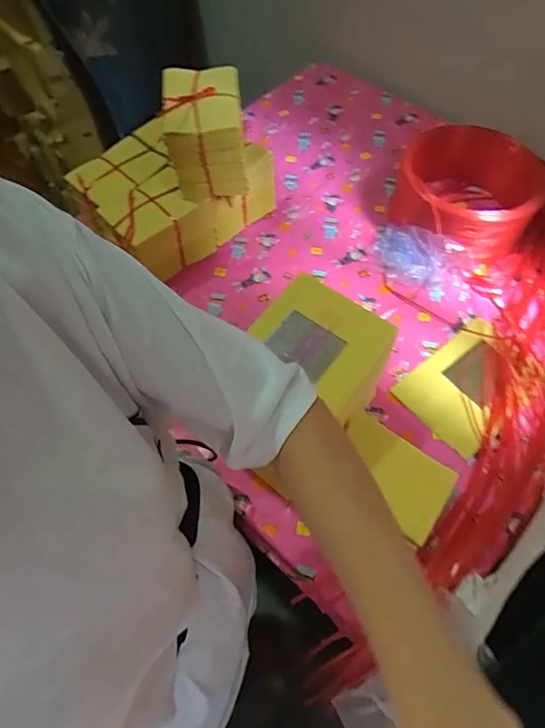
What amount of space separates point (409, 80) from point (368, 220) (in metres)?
0.42

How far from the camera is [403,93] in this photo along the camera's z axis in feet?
3.74

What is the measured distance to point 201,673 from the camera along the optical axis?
43.3cm

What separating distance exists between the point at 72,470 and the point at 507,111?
128.1 centimetres

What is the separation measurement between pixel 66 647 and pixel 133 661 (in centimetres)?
5.7

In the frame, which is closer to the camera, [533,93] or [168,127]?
[168,127]

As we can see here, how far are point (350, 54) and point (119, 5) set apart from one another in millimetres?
683

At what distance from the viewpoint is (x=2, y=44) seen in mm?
1466

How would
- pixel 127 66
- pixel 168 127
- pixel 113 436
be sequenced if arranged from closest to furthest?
pixel 113 436, pixel 168 127, pixel 127 66

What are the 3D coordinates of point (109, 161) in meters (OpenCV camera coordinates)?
(-0.311, -0.386, 0.872)

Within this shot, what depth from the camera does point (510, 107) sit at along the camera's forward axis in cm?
107.1

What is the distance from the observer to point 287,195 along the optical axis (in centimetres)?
102.7

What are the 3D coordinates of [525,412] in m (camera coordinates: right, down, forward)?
(0.396, 0.076, 0.714)

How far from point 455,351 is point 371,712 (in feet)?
1.76

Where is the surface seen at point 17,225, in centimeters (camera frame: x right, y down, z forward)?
(-12.5, -6.8, 22.5)

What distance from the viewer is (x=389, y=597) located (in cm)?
24.3

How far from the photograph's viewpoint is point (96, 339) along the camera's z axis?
253mm

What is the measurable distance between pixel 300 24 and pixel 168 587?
48.59 inches

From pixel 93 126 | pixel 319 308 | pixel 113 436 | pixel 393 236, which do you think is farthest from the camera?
pixel 93 126

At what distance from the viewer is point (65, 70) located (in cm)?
143.7

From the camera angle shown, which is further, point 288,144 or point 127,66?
point 127,66

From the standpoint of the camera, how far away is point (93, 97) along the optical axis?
1453 millimetres
